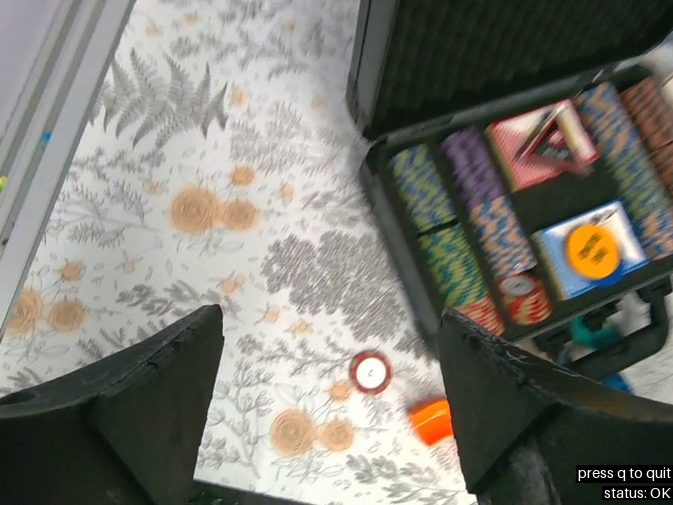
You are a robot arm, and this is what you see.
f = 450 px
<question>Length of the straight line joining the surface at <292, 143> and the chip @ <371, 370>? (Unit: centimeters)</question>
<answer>Approximately 23.1 cm</answer>
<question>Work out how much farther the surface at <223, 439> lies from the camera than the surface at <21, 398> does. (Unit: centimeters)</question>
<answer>Approximately 31.7 cm</answer>
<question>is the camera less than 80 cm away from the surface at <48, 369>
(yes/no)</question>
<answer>Yes</answer>
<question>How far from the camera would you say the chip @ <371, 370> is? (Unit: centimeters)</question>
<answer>Approximately 41.6 cm</answer>
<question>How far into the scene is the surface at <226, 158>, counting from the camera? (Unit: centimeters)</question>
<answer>Approximately 43.4 cm</answer>
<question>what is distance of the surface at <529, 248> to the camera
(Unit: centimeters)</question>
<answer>Approximately 40.4 cm</answer>
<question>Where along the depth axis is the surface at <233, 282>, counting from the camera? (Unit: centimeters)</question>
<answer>Approximately 41.4 cm</answer>
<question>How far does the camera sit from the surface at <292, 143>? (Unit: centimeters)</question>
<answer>Approximately 44.7 cm</answer>
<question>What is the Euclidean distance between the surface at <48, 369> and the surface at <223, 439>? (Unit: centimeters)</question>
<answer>Approximately 15.9 cm</answer>
